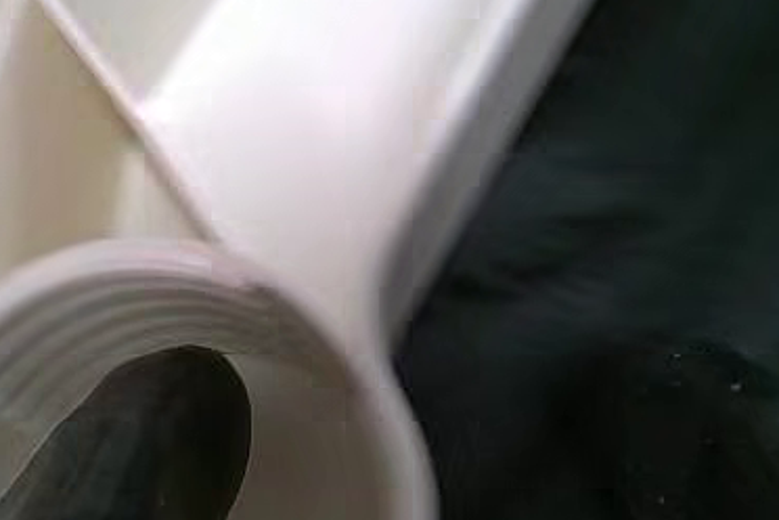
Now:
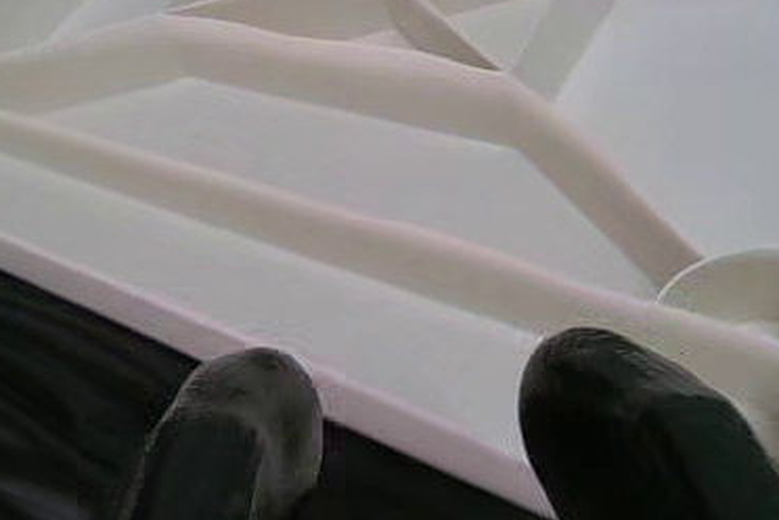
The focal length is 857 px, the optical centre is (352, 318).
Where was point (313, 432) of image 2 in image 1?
on the gripper
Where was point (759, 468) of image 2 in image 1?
on the gripper
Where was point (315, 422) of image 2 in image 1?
on the gripper
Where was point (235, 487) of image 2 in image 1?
on the gripper
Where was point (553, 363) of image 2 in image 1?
on the gripper
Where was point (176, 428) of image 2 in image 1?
on the gripper
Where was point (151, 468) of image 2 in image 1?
on the gripper
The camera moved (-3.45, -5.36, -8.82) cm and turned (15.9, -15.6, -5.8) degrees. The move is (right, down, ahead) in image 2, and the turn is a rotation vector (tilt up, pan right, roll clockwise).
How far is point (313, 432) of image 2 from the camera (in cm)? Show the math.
In image 1: it moves with the camera, so can't triangulate
Estimated depth ≈ 9.7 cm
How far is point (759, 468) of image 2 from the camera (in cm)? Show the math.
In image 1: it moves with the camera, so can't triangulate
Estimated depth ≈ 6.7 cm
